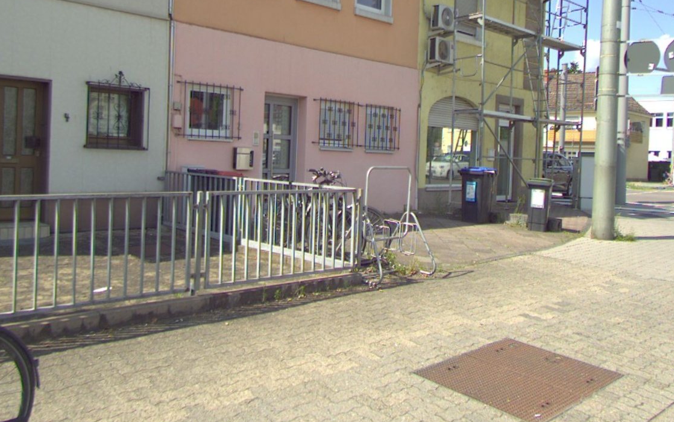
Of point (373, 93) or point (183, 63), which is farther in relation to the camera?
point (373, 93)

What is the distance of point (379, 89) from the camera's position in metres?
12.8

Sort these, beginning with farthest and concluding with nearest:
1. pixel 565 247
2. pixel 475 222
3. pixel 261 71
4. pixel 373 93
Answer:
pixel 373 93, pixel 475 222, pixel 261 71, pixel 565 247

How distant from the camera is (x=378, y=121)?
13.0m

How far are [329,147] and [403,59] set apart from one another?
119 inches

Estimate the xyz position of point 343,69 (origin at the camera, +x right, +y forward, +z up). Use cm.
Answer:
(13, 1191, 274)

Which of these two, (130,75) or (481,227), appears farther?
(481,227)

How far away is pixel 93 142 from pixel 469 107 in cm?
801

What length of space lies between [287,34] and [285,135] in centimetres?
184

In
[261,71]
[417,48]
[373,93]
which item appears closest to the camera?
[261,71]

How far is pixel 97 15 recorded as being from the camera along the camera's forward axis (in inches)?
327

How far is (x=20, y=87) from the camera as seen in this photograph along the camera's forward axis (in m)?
7.98

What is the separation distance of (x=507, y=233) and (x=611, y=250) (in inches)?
63.2

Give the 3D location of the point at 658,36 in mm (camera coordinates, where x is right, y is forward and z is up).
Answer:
(5326, 10142, 2806)

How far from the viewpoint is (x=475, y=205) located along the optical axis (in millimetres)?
11930

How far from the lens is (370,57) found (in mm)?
12507

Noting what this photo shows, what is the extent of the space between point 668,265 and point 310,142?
20.2 ft

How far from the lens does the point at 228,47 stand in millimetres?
10002

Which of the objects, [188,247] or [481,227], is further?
[481,227]

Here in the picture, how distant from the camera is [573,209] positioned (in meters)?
16.1

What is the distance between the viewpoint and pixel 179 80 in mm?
9398

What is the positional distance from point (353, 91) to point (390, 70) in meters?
1.25

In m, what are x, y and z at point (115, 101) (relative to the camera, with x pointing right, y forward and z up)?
(-3.48, 9.08, 1.63)
